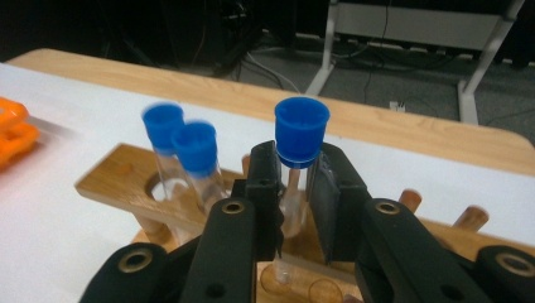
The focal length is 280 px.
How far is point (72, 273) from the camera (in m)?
0.191
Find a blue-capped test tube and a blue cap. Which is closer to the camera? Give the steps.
Blue-capped test tube: at (193, 138), depth ≈ 10.3 cm
Blue cap: at (302, 112), depth ≈ 7.4 cm
Compare the depths: 7.4 < 10.3
Answer: blue cap
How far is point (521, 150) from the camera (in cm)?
29.5
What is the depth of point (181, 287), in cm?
6.1
